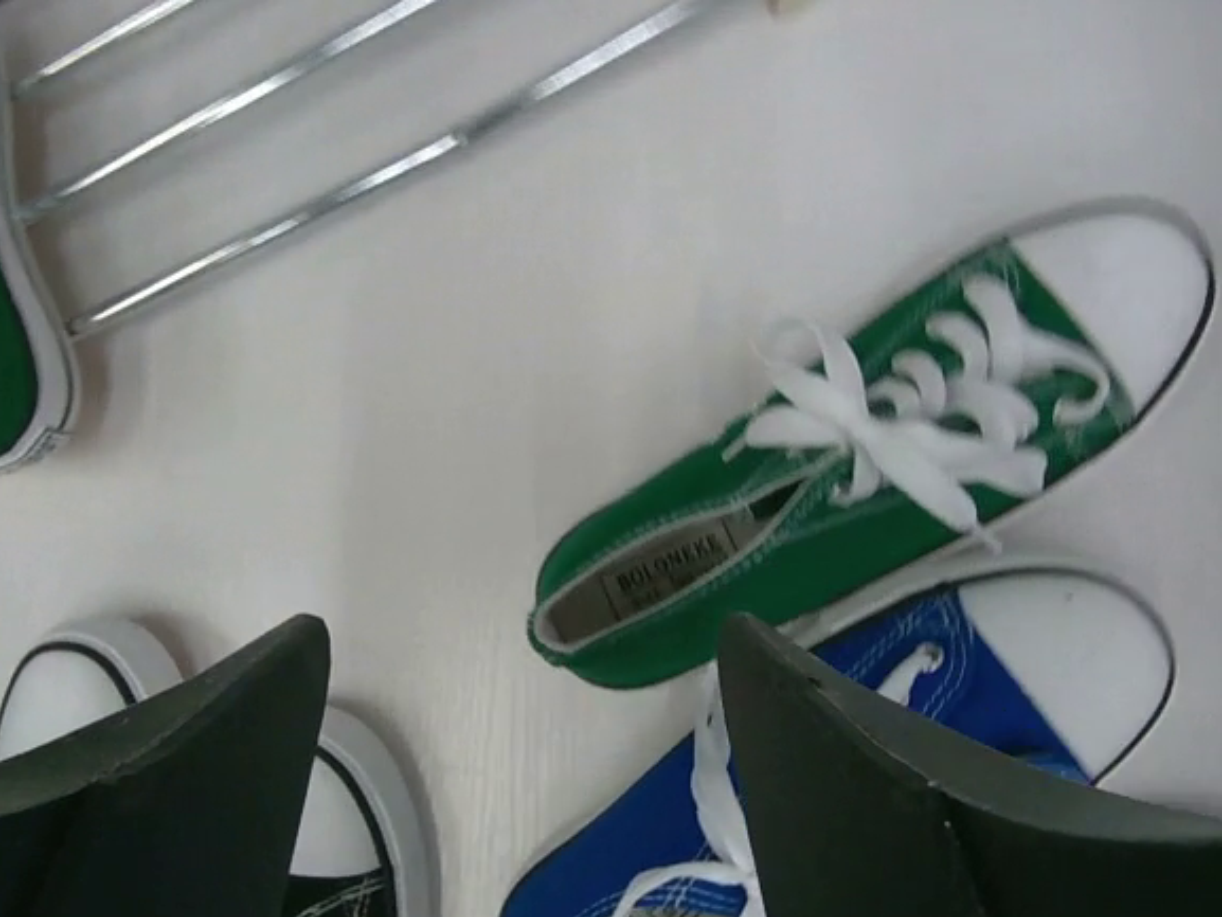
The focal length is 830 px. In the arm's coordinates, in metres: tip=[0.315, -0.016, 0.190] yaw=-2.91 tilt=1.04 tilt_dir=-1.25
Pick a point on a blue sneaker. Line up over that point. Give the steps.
Blue sneaker: at (659, 829)
Where the gripper would land: (581, 636)
Error right in the image ~ 0.024 m
Error up in the image ~ -0.060 m
Image right, in the arm's axes = (cos(yaw), sin(yaw)) = (cos(-2.91), sin(-2.91)) = (-0.973, -0.230)
Image up, in the arm's axes = (-sin(yaw), cos(yaw)) = (0.230, -0.973)
Move = error right * image right + error up * image up = 0.024 * (-0.973, -0.230) + (-0.060) * (0.230, -0.973) = (-0.037, 0.053) m
Target = tip + move = (0.315, -0.016) + (-0.037, 0.053) = (0.278, 0.037) m
Distance to move = sqrt((-0.037)**2 + 0.053**2) = 0.065 m
Lined up to begin with (within 0.02 m)? 0.065 >= 0.02, so no
